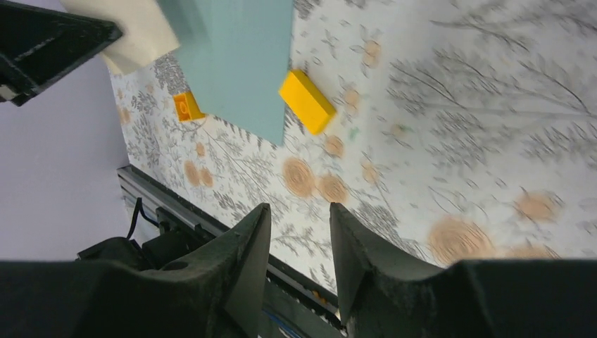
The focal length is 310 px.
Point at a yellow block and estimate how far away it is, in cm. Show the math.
Pixel: (308, 102)
Endpoints: (293, 112), (318, 90)
Size in pixels = √((318 − 293)² + (112 − 90)²) = 33 px
True size ≈ 2.7 cm
Distance from the camera = focal length × true size ÷ size in pixels = 310 × 2.7 ÷ 33 = 25.4 cm
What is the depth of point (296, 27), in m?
0.24
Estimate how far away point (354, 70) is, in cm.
21.7
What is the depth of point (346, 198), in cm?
25.9
